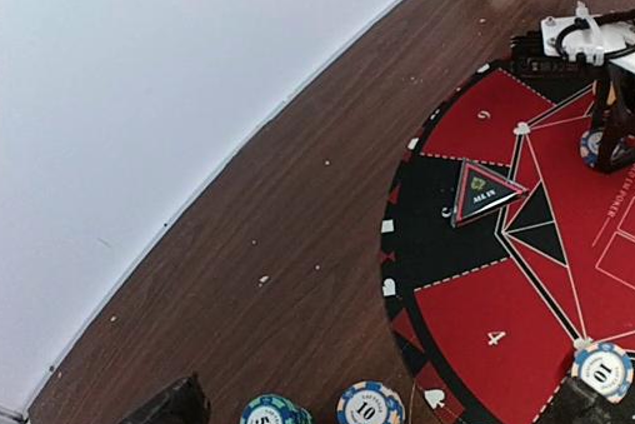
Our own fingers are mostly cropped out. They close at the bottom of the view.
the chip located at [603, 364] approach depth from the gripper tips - 9.4 centimetres
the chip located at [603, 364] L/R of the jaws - right
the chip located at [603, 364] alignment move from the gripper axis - right: 13.9 centimetres, then down: 10.1 centimetres
